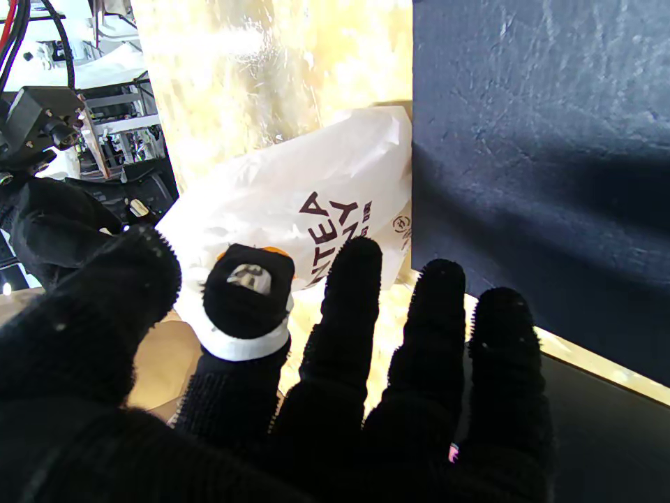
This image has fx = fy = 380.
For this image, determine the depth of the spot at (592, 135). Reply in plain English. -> The z-distance from the camera to the spot at (592, 135) is 13.0 centimetres.
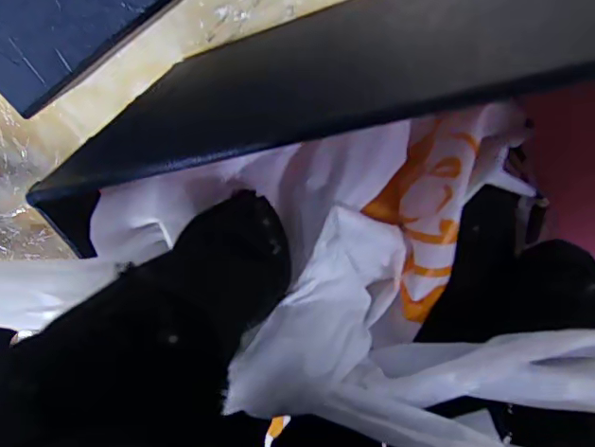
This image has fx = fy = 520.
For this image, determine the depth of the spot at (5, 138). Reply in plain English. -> The z-distance from the camera to the spot at (5, 138) is 23.8 centimetres.
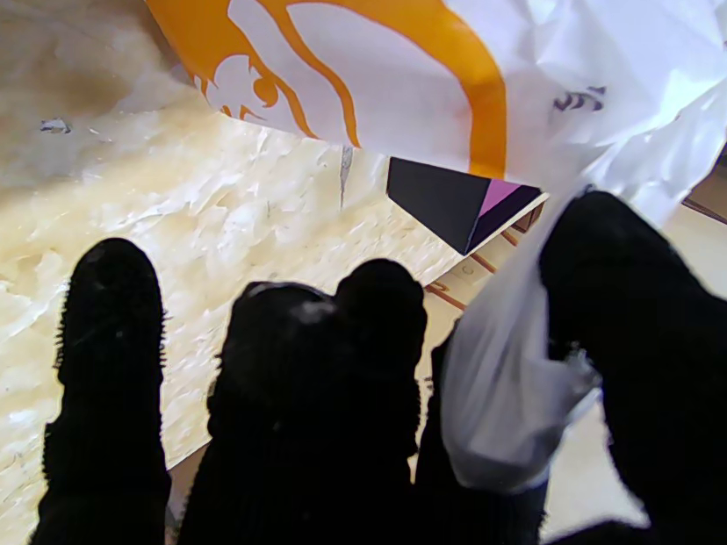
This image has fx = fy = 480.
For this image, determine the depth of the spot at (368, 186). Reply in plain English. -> The z-distance from the camera to the spot at (368, 186) is 33.6 centimetres.
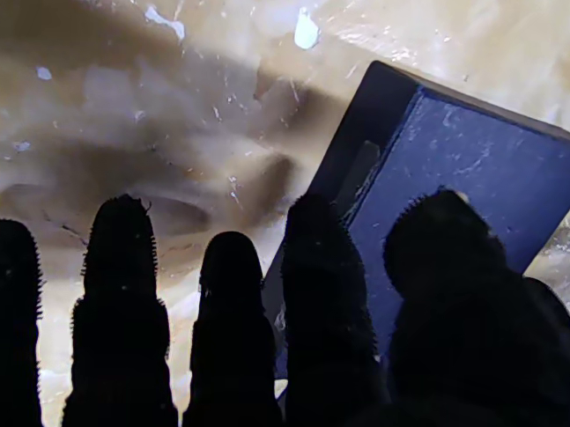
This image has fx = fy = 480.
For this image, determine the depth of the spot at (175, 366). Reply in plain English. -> The z-distance from the camera to the spot at (175, 366) is 21.1 centimetres.
